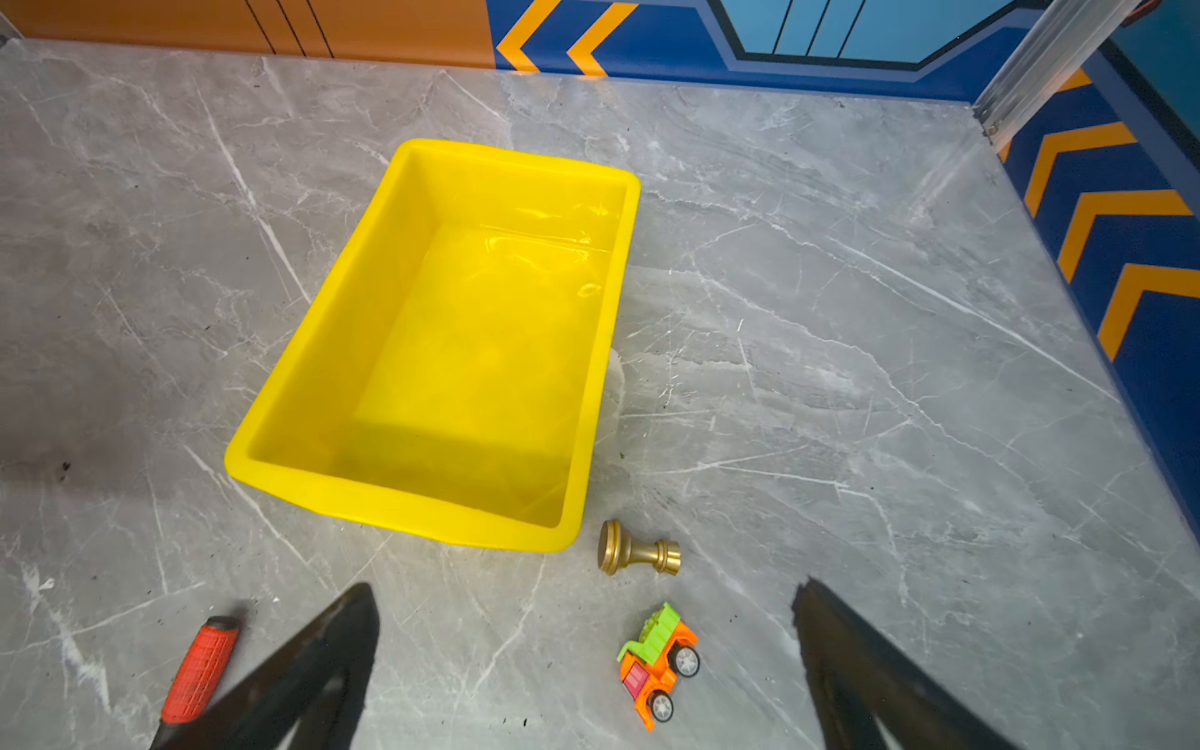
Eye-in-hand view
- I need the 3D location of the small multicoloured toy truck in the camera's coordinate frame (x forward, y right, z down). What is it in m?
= (0.212, 0.037, 0.139)
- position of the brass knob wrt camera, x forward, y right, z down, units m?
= (0.236, 0.020, 0.099)
